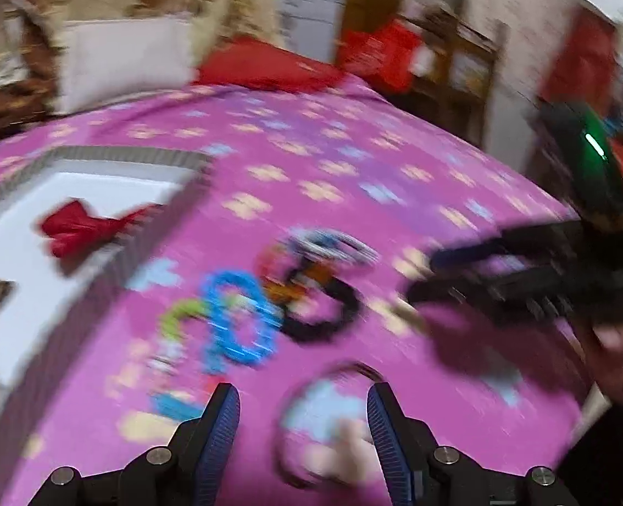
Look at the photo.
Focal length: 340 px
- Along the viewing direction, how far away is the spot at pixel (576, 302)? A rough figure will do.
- 5 inches.
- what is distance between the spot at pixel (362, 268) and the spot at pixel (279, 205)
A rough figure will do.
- 4 inches.
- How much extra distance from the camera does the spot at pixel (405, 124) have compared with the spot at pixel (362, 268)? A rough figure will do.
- 17 inches.
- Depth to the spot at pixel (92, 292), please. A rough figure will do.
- 6 inches.
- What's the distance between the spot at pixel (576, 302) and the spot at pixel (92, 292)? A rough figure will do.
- 10 inches.
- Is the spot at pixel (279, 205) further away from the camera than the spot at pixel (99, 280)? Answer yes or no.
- Yes.
